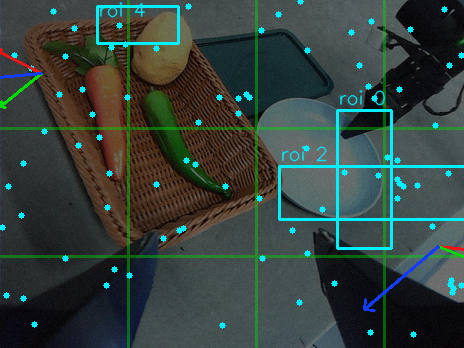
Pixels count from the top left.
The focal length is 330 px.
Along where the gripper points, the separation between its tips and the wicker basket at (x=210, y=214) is 168 mm.
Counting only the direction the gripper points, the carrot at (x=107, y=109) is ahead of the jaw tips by 250 mm.
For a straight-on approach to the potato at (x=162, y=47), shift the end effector 89 mm to the left and 76 mm up.
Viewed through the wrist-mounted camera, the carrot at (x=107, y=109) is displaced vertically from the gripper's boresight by 11 mm up.
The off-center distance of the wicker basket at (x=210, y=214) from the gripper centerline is 26 mm to the left.
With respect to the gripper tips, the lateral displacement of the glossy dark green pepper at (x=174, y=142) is 72 mm to the left.
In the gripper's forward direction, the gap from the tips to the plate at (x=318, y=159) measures 352 mm.
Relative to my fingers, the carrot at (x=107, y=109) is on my left.
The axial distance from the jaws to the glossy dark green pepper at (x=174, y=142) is 248 mm.
